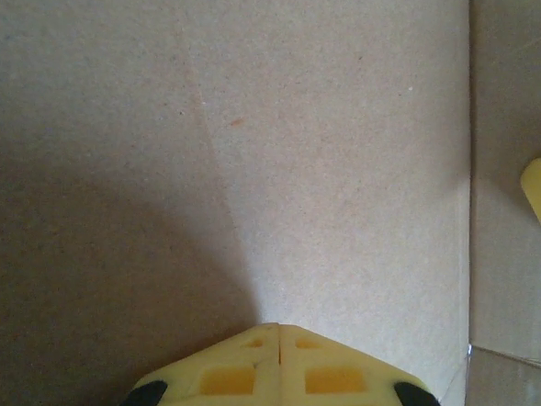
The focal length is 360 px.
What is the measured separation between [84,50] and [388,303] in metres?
0.140

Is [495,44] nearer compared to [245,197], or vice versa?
[245,197]

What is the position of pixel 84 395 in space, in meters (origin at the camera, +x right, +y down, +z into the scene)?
(-0.036, 0.037, 0.069)

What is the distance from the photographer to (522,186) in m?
0.183

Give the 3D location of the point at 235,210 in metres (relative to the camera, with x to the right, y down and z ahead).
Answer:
(-0.008, 0.002, 0.086)

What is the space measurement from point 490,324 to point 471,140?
0.409 feet

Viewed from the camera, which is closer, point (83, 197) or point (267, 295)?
point (83, 197)

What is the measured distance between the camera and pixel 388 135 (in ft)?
0.446

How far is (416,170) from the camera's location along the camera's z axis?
0.157 meters

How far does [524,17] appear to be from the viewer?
0.167 meters

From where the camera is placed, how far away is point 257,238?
3.65 inches

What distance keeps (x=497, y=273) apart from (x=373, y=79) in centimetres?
16.7

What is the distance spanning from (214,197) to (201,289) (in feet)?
0.070

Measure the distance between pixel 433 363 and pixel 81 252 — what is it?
207mm

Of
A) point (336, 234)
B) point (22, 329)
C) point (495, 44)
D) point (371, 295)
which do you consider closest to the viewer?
point (22, 329)

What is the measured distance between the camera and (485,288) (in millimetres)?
229

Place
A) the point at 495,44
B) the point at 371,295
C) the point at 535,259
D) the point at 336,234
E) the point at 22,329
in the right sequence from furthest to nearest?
the point at 535,259 > the point at 495,44 > the point at 371,295 > the point at 336,234 > the point at 22,329

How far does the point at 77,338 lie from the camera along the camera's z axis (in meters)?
0.067

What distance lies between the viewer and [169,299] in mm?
78

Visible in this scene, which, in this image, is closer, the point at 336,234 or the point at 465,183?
the point at 336,234

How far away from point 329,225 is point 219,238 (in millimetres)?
44

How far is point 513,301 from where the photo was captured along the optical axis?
22.0 cm

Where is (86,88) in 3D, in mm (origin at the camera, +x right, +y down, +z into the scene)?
(-31, -19, 62)
